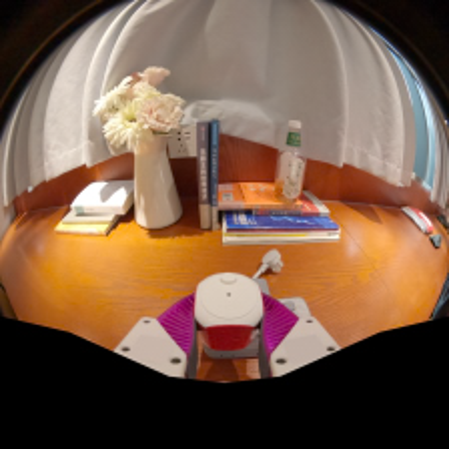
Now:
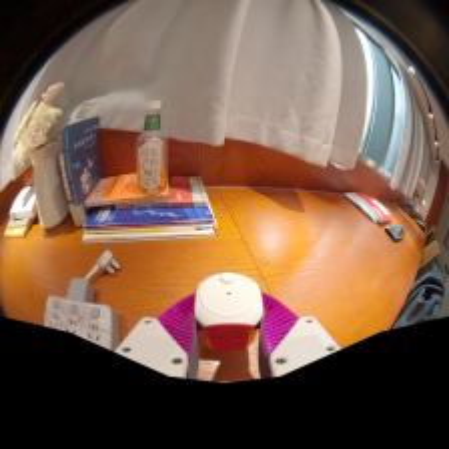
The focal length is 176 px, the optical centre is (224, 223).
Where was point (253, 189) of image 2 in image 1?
[344, 203]
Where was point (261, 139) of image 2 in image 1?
[354, 161]
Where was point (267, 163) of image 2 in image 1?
[354, 181]
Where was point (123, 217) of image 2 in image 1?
[265, 222]
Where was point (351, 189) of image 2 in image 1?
[405, 203]
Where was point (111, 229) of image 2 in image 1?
[258, 232]
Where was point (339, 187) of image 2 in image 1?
[397, 202]
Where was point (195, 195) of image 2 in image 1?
[318, 206]
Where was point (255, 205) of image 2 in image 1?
[352, 217]
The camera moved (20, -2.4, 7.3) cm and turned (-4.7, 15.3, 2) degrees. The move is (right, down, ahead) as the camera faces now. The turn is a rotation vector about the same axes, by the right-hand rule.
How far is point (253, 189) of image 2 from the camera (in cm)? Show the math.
Same point in image 1: (344, 203)
Lens distortion: too large to triangulate
Estimated depth ≈ 57.7 cm
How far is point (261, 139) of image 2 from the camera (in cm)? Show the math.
Same point in image 1: (354, 161)
Lens distortion: too large to triangulate
Estimated depth ≈ 45.4 cm
